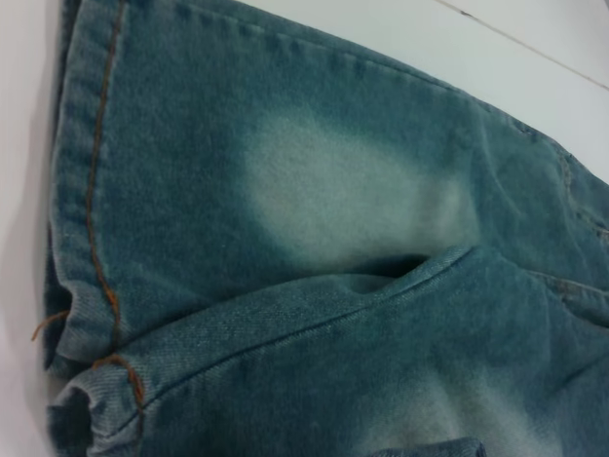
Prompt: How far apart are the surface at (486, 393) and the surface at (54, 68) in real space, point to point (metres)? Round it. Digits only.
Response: 0.24

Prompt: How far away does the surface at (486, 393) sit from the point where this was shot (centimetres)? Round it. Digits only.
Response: 30

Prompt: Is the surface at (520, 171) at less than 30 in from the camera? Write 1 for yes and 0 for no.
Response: 1

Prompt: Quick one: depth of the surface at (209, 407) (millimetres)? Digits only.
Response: 192

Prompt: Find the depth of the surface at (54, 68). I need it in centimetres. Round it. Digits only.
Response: 22

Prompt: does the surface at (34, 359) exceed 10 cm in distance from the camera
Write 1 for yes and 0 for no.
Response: 1

